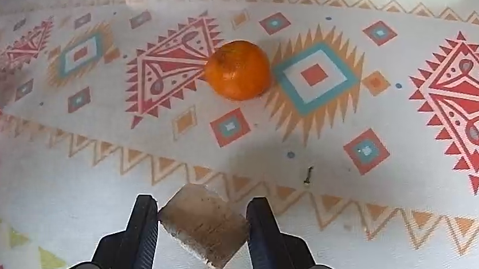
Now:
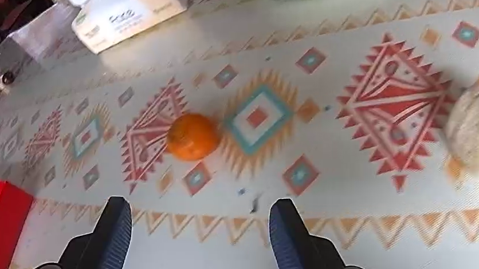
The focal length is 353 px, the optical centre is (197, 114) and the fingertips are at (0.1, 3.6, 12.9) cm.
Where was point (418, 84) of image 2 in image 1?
out of view
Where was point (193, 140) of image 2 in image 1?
[247, 71]
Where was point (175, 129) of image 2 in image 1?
[226, 52]
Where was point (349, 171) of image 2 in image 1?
[422, 160]
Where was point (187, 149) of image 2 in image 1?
[235, 80]
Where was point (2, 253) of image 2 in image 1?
out of view
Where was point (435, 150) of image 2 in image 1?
out of view
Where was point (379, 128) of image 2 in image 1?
[455, 121]
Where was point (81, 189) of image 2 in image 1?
[64, 111]
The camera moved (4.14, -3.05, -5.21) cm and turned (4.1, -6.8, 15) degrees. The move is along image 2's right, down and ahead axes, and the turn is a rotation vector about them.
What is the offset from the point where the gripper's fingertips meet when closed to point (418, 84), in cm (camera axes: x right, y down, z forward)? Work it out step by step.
In image 1: out of view, so can't triangulate
Depth ≈ 18.0 cm
Right of the camera ≈ 13.1 cm
Down from the camera ≈ -1.8 cm
From the fingertips = (right, down, depth) − fingertips = (13.1, -1.8, 18.0) − (0.1, 3.6, 12.9) = (13.0, -5.4, 5.1) cm
Between the fingers? no
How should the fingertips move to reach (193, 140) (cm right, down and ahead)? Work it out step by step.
In image 1: (247, 71)
Lens distortion: small
Without the rotation = (247, 71) rotated by (-4.1, 6.8, -15) degrees = (280, 78)
Disparity in x = 280 − 193 = 87 px
Pixels from centre = 280 − 197 = 83 px
Depth = (focal length × move right − pixels from centre × move ahead) ÷ disparity = (353 × 4.14 − 83 × (-5.21)) ÷ 87 = (1461.42 − (-432.43)) ÷ 87 = 1893.85 ÷ 87 = 21.8 cm
Right of the camera = (x − centre x) × depth ÷ focal length = (193 − 197) × 21.8 ÷ 353 = -0.2 cm
Down from the camera = (y − centre y) × depth ÷ focal length = (140 − 114) × 21.8 ÷ 353 = 1.6 cm
From the fingertips = (right, down, depth) − fingertips = (-0.2, 1.6, 21.8) − (0.1, 3.6, 12.9) = (-0.3, -2.0, 8.9) cm
Between the fingers? no
